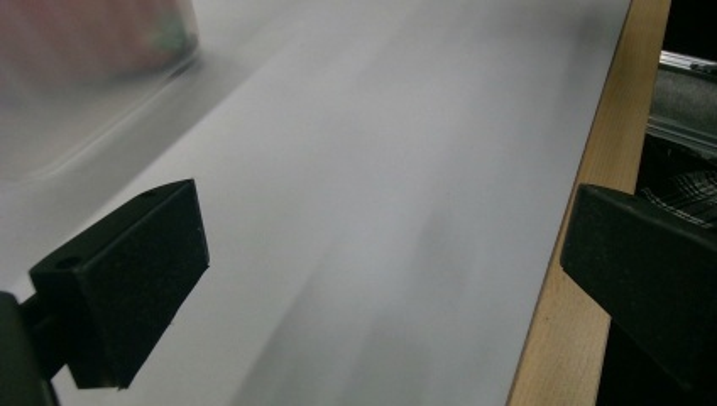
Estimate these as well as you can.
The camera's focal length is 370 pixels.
How far off is point (26, 269) from whoever took this picture in cm? Format: JSON Answer: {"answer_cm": 14.7}
Can you tell how far the bin near (83, 93) is from the camera in cm? Format: JSON Answer: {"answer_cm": 16.8}
the depth at point (213, 239) in cm? Format: JSON Answer: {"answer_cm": 15.6}
Depth difference? point (257, 151) vs. point (388, 271). [cm] Format: JSON Answer: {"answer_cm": 3.7}
